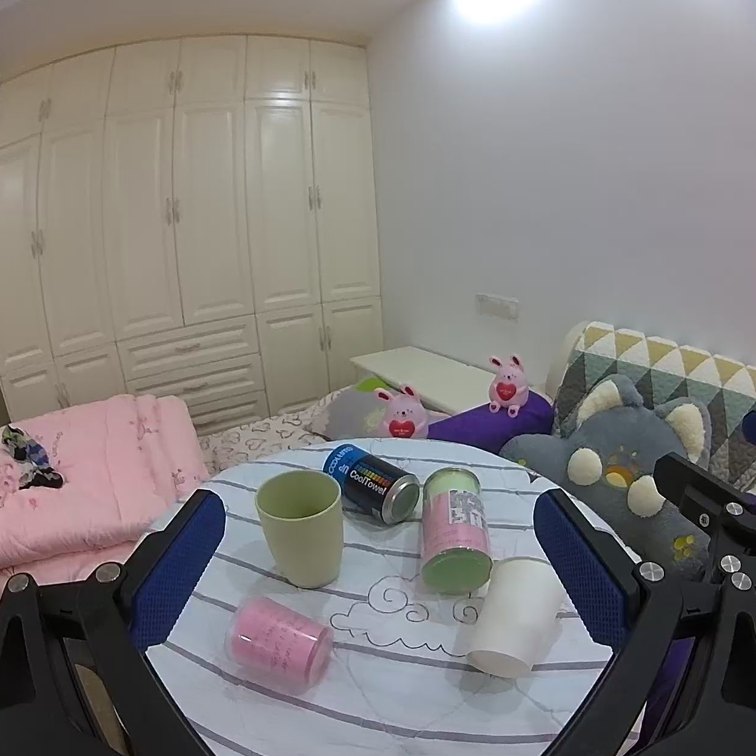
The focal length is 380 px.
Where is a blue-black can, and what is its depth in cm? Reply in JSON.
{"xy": [379, 487], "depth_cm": 40.2}
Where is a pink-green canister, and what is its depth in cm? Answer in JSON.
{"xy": [457, 561], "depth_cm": 29.3}
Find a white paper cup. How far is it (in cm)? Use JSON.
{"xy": [518, 627], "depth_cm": 21.4}
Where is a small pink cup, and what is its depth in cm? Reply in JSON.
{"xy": [275, 641], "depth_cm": 21.6}
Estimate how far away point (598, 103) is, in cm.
80.6
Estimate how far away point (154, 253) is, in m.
1.58
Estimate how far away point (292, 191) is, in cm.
184.8
